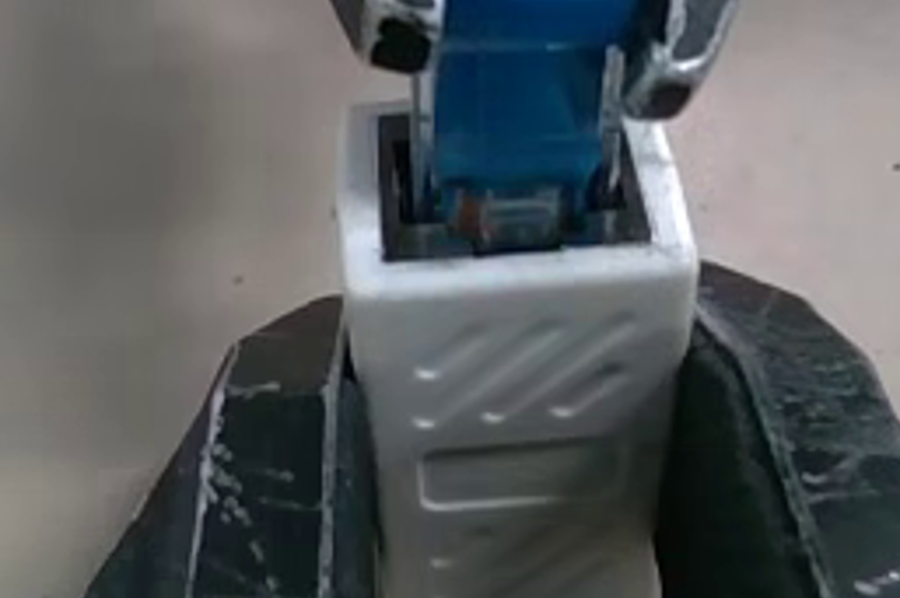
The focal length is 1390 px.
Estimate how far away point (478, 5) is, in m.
0.07
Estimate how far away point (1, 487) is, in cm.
10.0
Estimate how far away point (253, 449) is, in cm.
7.5
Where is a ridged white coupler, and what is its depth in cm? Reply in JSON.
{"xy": [513, 421], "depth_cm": 8.5}
